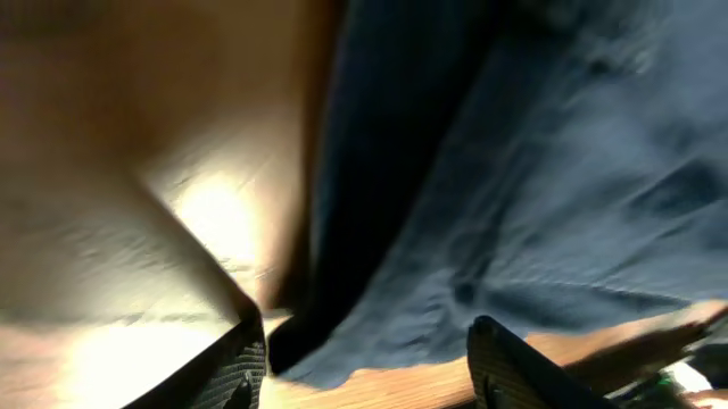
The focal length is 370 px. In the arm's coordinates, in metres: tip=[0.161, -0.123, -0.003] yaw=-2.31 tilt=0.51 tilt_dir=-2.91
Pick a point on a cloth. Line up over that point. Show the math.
Cloth: at (521, 206)
Where the gripper would land: (352, 312)
Gap right in the image ≈ 0.048 m
Gap up in the image ≈ 0.023 m
Image right, in the arm's axes = (cos(yaw), sin(yaw)) = (cos(-2.31), sin(-2.31)) = (-0.674, -0.739)
Image up, in the arm's axes = (-sin(yaw), cos(yaw)) = (0.739, -0.674)
Move = gap right × image right + gap up × image up = 0.048 × (-0.674, -0.739) + 0.023 × (0.739, -0.674) = (-0.015, -0.051) m
New position = tip + move = (0.161, -0.123) + (-0.015, -0.051) = (0.146, -0.174) m
Length of the move = √((-0.015)² + (-0.051)²) = 0.053 m
Lined up already (within 0.02 m)? 0.053 ≥ 0.02, so no
